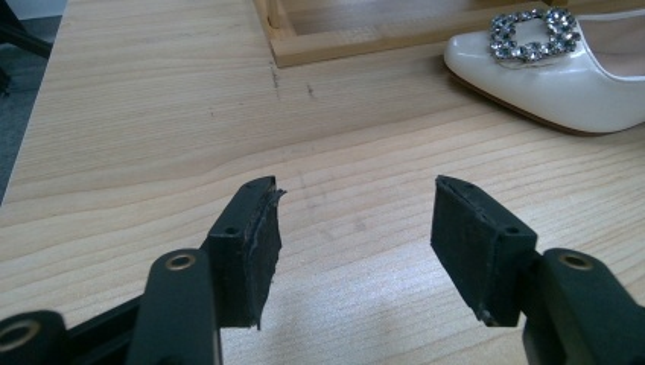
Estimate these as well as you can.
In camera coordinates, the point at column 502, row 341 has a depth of 0.13 m.
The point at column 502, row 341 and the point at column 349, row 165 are 0.11 m apart.
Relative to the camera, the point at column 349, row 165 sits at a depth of 0.18 m.
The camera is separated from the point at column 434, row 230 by 0.10 m.
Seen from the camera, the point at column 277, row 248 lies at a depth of 0.10 m.
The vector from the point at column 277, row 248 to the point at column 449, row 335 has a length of 0.08 m.
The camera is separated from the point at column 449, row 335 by 0.13 m.
